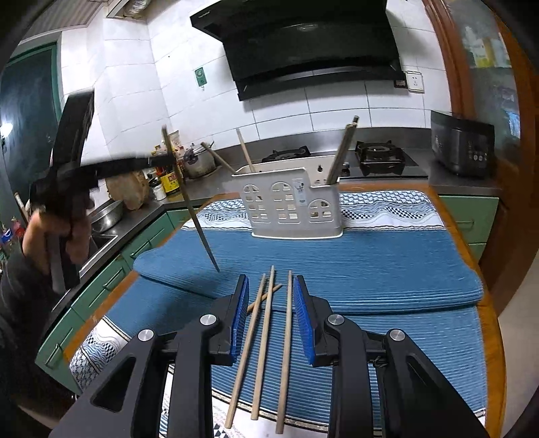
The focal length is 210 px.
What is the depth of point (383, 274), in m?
0.271
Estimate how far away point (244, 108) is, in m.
1.085
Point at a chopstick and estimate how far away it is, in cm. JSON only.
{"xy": [234, 397], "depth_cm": 17.6}
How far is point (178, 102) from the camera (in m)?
1.160
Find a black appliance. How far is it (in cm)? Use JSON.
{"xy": [302, 57], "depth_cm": 74.6}
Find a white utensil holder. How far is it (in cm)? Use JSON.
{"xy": [289, 201], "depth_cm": 36.7}
